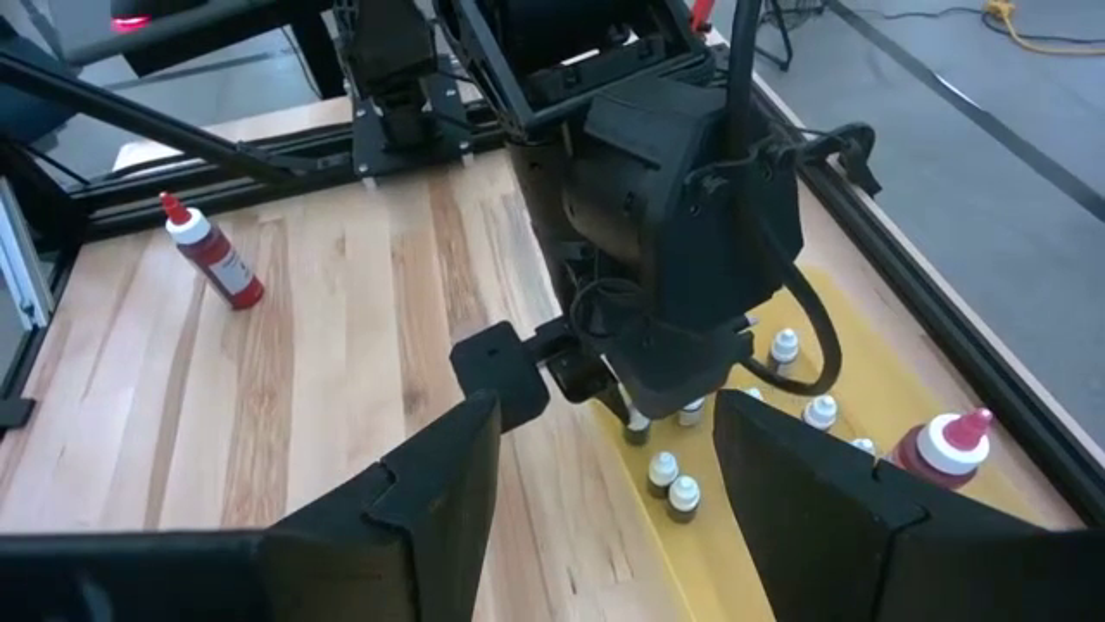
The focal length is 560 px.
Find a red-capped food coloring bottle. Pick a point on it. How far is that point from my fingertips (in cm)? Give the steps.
Where the fingertips would meet: at (608, 411), depth ≈ 10.9 cm
Red-capped food coloring bottle: at (201, 241), depth ≈ 44.3 cm
Ahead = object depth − fingertip depth = 44.3 − 10.9 = 33.4 cm
Right of the fingertips ≈ -29.1 cm
Down from the fingertips ≈ -7.8 cm
Distance = √(ahead² + right² + down²) = √(33.4² + (-29.1)² + (-7.8)²) = 45.0 cm
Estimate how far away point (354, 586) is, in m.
0.048
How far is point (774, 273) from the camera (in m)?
0.193
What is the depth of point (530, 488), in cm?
38.1
